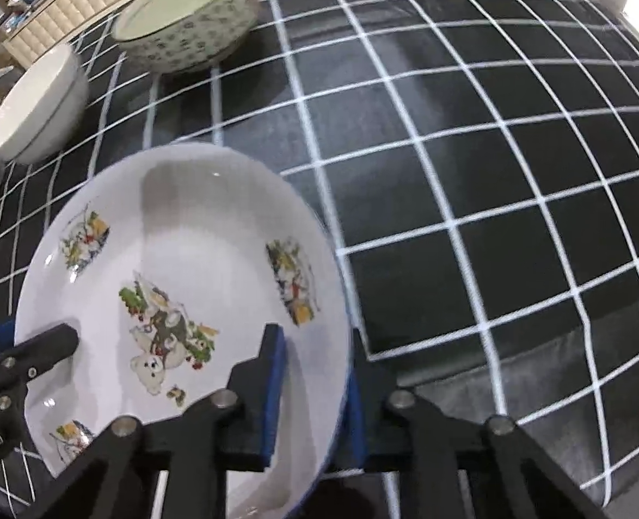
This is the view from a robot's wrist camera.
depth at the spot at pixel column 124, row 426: 6.4 centimeters
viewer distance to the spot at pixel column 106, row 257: 15.5 centimeters
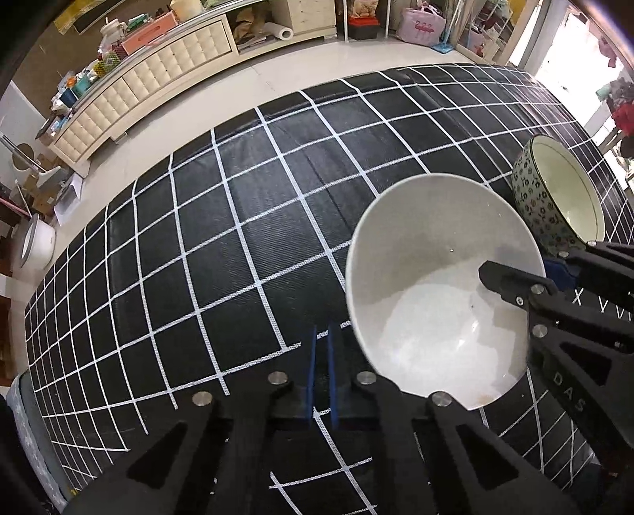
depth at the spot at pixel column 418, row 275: 14.0 centimeters
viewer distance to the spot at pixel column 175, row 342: 15.0 centimeters
